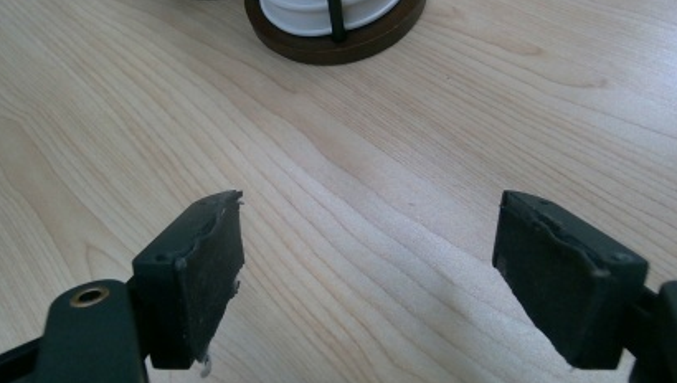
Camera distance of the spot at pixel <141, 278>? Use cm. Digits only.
6.4

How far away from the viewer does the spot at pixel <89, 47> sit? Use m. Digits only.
0.234

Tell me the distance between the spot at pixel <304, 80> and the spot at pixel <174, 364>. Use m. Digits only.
0.159

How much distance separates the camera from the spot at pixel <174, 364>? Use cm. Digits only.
6.9

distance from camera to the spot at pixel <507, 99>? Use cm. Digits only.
17.3

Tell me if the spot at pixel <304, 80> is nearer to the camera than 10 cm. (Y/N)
N

